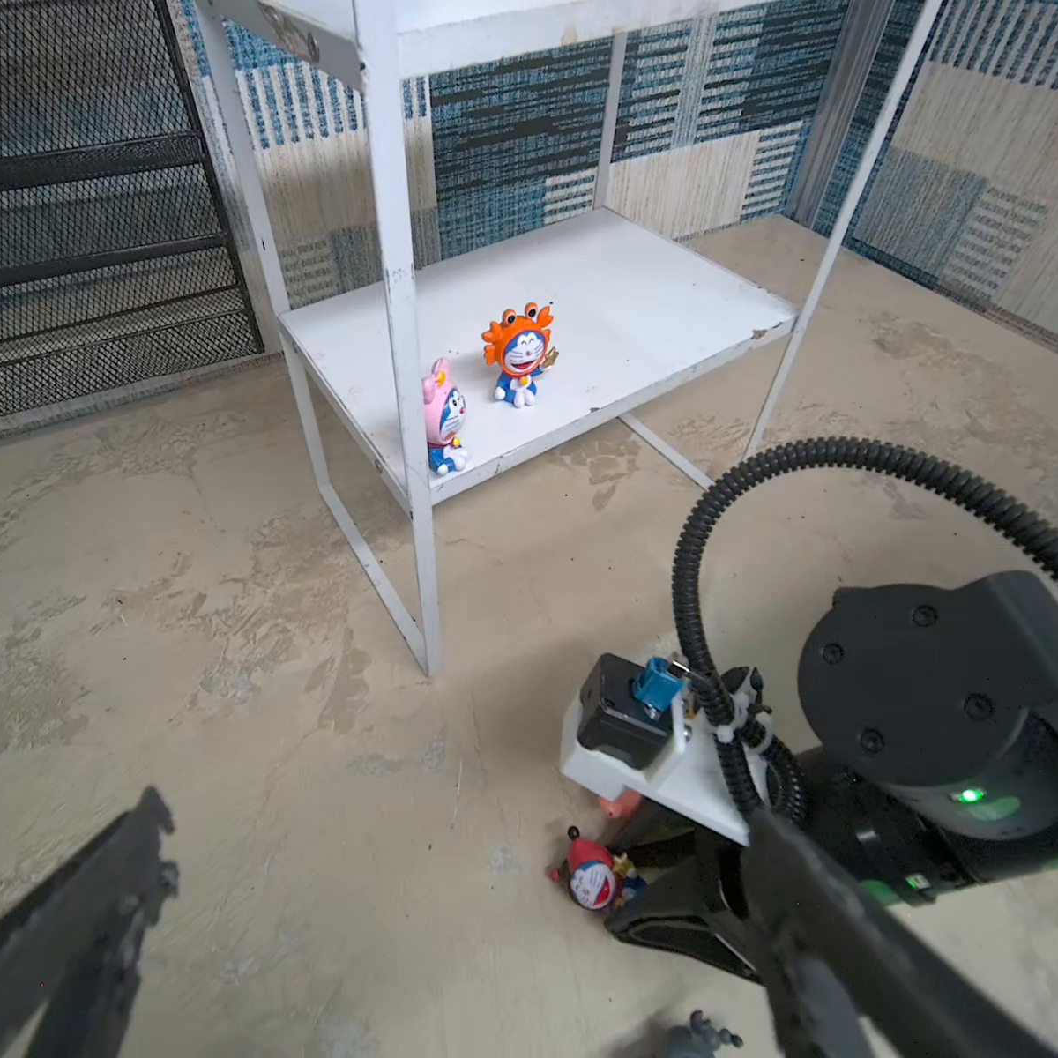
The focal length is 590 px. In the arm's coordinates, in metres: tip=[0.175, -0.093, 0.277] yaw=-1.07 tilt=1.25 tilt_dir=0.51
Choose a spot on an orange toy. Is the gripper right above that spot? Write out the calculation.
Orange toy: pixel (520, 336)
Where the gripper would land: (473, 1049)
Error right in the picture ≈ 0.036 m
Error up in the picture ≈ 0.246 m
Picture right, in the arm's axes = (cos(yaw), sin(yaw)) = (cos(-1.07), sin(-1.07)) = (0.480, -0.877)
Picture up, in the arm's axes = (-sin(yaw), cos(yaw)) = (0.877, 0.480)
Move = error right * picture right + error up * picture up = 0.036 * (0.480, -0.877) + 0.246 * (0.877, 0.480) = (0.233, 0.087) m
Target = tip + move = (0.175, -0.093) + (0.233, 0.087) = (0.408, -0.006) m
Distance to move = sqrt(0.233^2 + 0.087^2) = 0.249 m
Lined up (within 0.02 m)? 0.249 >= 0.02, so no
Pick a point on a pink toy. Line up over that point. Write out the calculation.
Pink toy: pixel (444, 402)
Where the gripper would land: (473, 1049)
Error right in the picture ≈ -0.003 m
Error up in the picture ≈ 0.196 m
Picture right, in the arm's axes = (cos(yaw), sin(yaw)) = (cos(-1.07), sin(-1.07)) = (0.480, -0.877)
Picture up, in the arm's axes = (-sin(yaw), cos(yaw)) = (0.877, 0.480)
Move = error right * picture right + error up * picture up = -0.003 * (0.480, -0.877) + 0.196 * (0.877, 0.480) = (0.170, 0.097) m
Target = tip + move = (0.175, -0.093) + (0.170, 0.097) = (0.345, 0.004) m
Distance to move = sqrt(0.170^2 + 0.097^2) = 0.196 m
Lined up already (within 0.02 m)? 0.196 >= 0.02, so no
